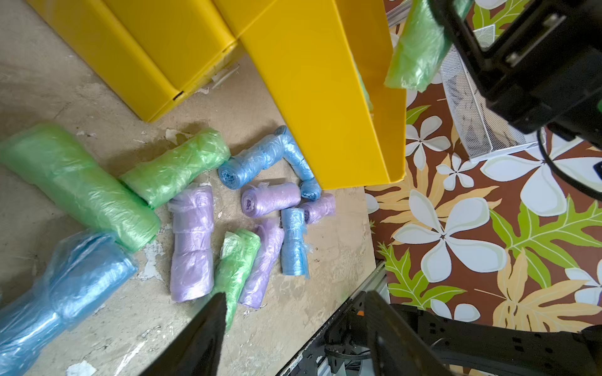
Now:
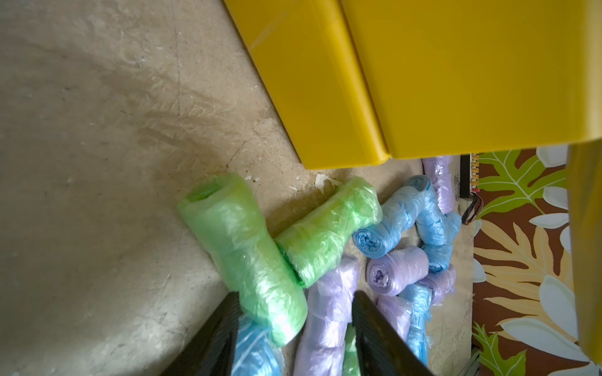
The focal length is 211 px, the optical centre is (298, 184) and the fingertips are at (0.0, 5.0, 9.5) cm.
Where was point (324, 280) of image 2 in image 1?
[175, 202]
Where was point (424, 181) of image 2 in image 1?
[282, 129]
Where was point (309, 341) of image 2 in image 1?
[176, 252]
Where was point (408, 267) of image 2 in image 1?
[273, 193]
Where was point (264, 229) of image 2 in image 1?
[93, 163]
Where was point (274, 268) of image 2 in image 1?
[107, 190]
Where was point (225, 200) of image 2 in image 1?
[34, 136]
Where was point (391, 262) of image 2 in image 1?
[255, 190]
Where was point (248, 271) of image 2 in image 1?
[77, 192]
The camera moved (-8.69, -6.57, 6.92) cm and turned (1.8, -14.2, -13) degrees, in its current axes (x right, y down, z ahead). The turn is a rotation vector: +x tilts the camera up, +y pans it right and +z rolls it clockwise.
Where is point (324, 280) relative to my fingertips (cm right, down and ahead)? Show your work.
Same point in image 1: (175, 202)
Lens distortion: small
Corrected for the turn = (175, 202) rotated by (-1.8, 14.2, 13) degrees = (235, 187)
Shift in y = 187 - 280 = -93 px
Pixels from centre = 187 - 184 = 3 px
Depth = (focal length × move down - pixels from centre × move ahead) / shift = (211 × (-6.57) - 3 × 6.92) / (-93) = (-1386.27 - 20.76) / (-93) = -1407.03 / (-93) = 15.1 cm
Right of the camera ≈ 1.8 cm
Down from the camera ≈ 6.5 cm
Offset = (right, down, depth) - fingertips = (1.8, 6.5, 15.1) - (0.0, 5.0, 9.5) = (1.8, 1.5, 5.6) cm
Between the fingers? no
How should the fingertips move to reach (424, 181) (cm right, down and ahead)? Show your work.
Same point in image 1: (282, 129)
Lens distortion: small
Corrected for the turn = (282, 129) rotated by (-1.8, 14.2, 13) degrees = (346, 139)
Shift in x = 346 - 424 = -78 px
Pixels from centre = 346 - 298 = 48 px
Depth = (focal length × move right - pixels from centre × move ahead) / shift = (211 × (-8.69) - 48 × 6.92) / (-78) = (-1833.59 - 332.16) / (-78) = -2165.75 / (-78) = 27.8 cm
Right of the camera = (x - centre x) × depth / focal length = (424 - 298) × 27.8 / 211 = 16.6 cm
Down from the camera = (y - centre y) × depth / focal length = (181 - 184) × 27.8 / 211 = -0.4 cm
Offset = (right, down, depth) - fingertips = (16.6, -0.4, 27.8) - (0.0, 5.0, 9.5) = (16.6, -5.4, 18.3) cm
Between the fingers? no
